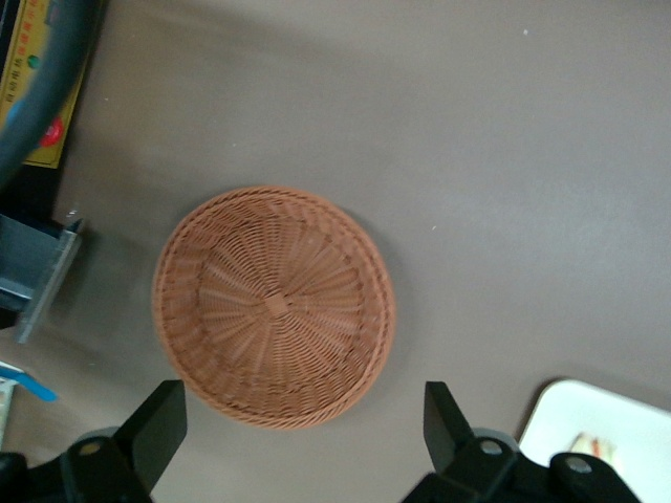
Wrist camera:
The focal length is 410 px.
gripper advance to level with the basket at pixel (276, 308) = 13.5in
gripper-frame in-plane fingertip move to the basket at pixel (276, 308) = Left 2.5in, down 2.8in
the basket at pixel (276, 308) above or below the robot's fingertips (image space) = Above
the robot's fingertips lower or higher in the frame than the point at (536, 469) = Higher
